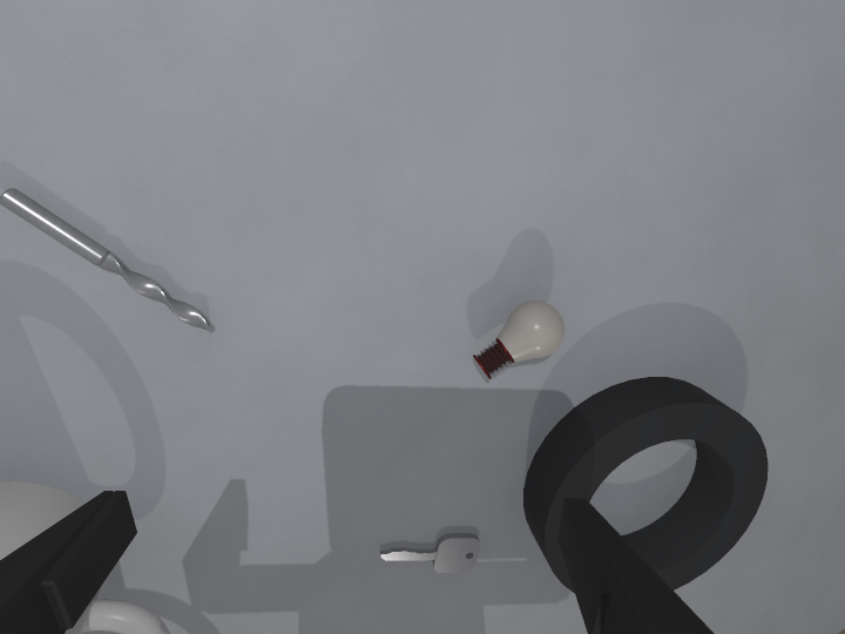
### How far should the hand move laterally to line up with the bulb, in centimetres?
5.5 cm to the right

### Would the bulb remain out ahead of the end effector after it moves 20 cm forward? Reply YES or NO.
NO

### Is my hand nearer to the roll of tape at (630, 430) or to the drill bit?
The drill bit

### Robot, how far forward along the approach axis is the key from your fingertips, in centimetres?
8.6 cm

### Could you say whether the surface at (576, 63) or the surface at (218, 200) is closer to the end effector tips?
The surface at (218, 200)

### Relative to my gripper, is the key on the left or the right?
Right

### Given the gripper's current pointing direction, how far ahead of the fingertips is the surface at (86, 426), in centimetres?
6.6 cm

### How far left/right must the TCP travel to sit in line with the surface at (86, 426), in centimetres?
10.7 cm to the left

